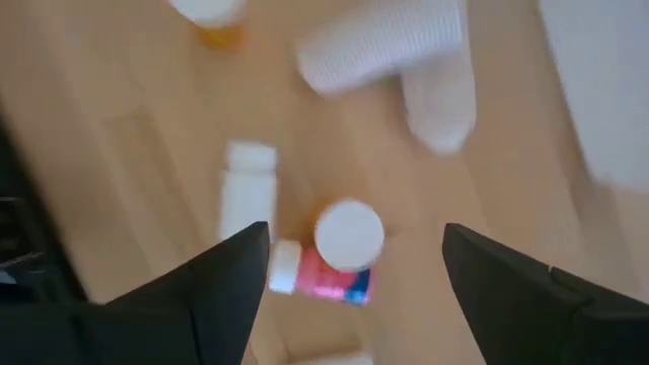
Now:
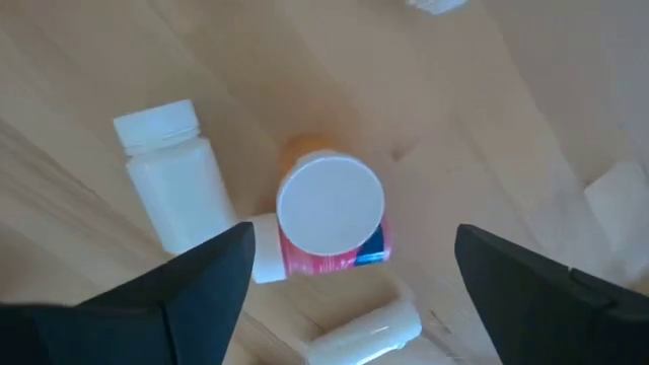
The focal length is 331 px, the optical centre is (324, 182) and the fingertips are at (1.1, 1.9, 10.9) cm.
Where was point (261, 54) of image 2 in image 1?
[325, 139]
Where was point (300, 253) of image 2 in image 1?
[311, 271]
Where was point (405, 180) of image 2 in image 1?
[391, 252]
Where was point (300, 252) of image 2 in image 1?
[312, 269]
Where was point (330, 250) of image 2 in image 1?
[340, 262]
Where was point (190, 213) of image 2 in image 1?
[250, 217]
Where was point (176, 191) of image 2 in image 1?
[249, 199]
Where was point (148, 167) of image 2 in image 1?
[237, 179]
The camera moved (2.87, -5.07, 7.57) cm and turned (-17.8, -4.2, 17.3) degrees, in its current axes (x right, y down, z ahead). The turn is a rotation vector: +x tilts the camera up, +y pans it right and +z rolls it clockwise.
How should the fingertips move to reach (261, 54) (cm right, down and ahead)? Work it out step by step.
In image 1: (325, 139)
Lens distortion: small
With the camera's turn undone = (325, 139) rotated by (17.8, 4.2, -17.3) degrees = (320, 26)
Parallax in x = 320 - 261 = 59 px
Pixels from centre = 320 - 324 = -4 px
Depth = (focal length · move right - pixels from centre · move ahead) / parallax = (331 · 2.87 - (-4) · 7.57) / 59 = (949.97 - (-30.28)) / 59 = 980.25 / 59 = 16.6 cm
Right of the camera = (x - centre x) · depth / focal length = (261 - 324) · 16.6 / 331 = -3.2 cm
Down from the camera = (y - centre y) · depth / focal length = (54 - 182) · 16.6 / 331 = -6.4 cm
From the fingertips = (right, down, depth) - fingertips = (-3.2, -6.4, 16.6) - (1.1, 1.9, 10.9) = (-4.3, -8.3, 5.7) cm
Between the fingers? no
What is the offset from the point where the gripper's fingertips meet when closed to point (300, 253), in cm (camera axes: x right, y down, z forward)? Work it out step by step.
In image 1: (311, 271)
Lens distortion: small
With the camera's turn undone = (311, 271) rotated by (17.8, 4.2, -17.3) degrees = (346, 164)
Parallax in y = 164 - 253 = -89 px
Pixels from centre = 164 - 182 = -18 px
Depth = (focal length · move down - pixels from centre · move ahead) / parallax = (331 · (-5.07) - (-18) · 7.57) / (-89) = (-1678.17 - (-136.26)) / (-89) = -1541.91 / (-89) = 17.3 cm
Right of the camera = (x - centre x) · depth / focal length = (300 - 324) · 17.3 / 331 = -1.3 cm
Down from the camera = (y - centre y) · depth / focal length = (253 - 182) · 17.3 / 331 = 3.7 cm
From the fingertips = (right, down, depth) - fingertips = (-1.3, 3.7, 17.3) - (1.1, 1.9, 10.9) = (-2.4, 1.8, 6.4) cm
Between the fingers? no
